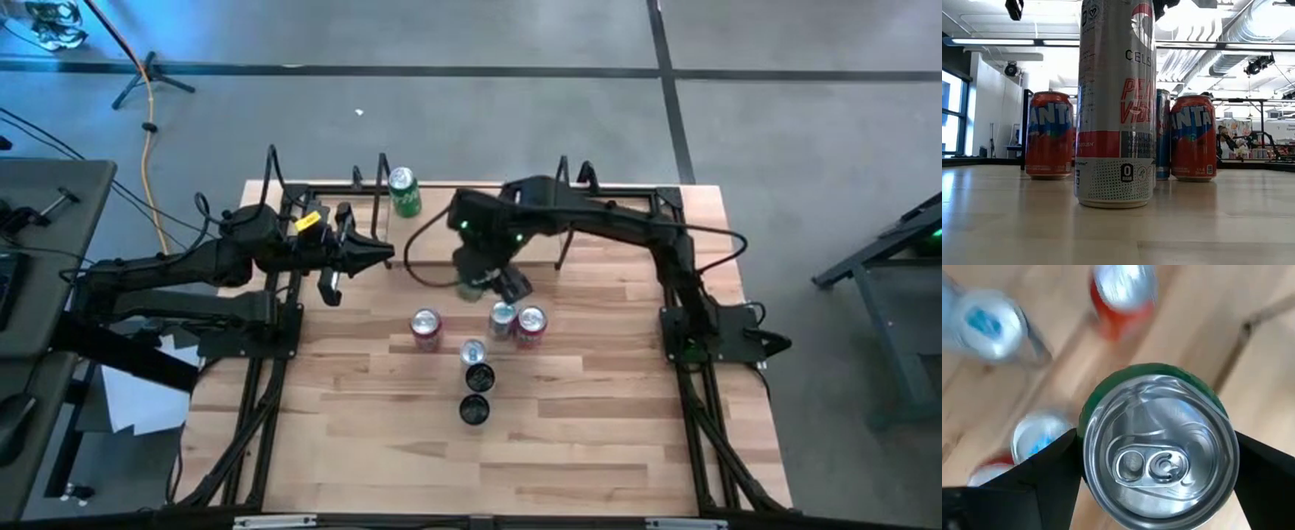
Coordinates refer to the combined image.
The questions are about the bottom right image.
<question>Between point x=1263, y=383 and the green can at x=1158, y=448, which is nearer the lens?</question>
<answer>the green can at x=1158, y=448</answer>
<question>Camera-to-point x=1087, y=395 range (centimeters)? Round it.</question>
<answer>33 centimetres</answer>
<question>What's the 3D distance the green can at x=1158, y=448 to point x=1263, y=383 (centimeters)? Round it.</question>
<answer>29 centimetres</answer>
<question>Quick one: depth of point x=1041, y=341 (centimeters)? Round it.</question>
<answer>32 centimetres</answer>
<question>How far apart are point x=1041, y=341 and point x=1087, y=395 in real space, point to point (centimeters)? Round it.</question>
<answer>9 centimetres</answer>
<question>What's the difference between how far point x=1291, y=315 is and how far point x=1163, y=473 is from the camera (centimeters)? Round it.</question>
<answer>28 centimetres</answer>
